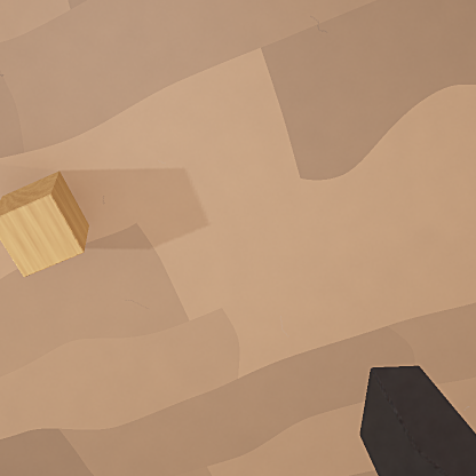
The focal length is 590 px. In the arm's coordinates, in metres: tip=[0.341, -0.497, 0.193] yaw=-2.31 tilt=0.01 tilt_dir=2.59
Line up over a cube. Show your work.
Cube: at (40, 224)
Spot straight below the gripper: (152, 189)
Offset right in the image ~ -0.038 m
Offset up in the image ~ -0.003 m
Image right, in the arm's axes = (cos(yaw), sin(yaw)) = (cos(-2.31), sin(-2.31)) = (-0.674, -0.739)
Image up, in the arm's axes = (-sin(yaw), cos(yaw)) = (0.739, -0.674)
Move = offset right * image right + offset up * image up = -0.038 * (-0.674, -0.739) + (-0.003) * (0.739, -0.674) = (0.023, 0.030) m
Goal = tip + move = (0.341, -0.497) + (0.023, 0.030) = (0.364, -0.467) m
Length of the move = sqrt(0.023**2 + 0.030**2) = 0.038 m
Already lined up (within 0.02 m)? 0.038 >= 0.02, so no
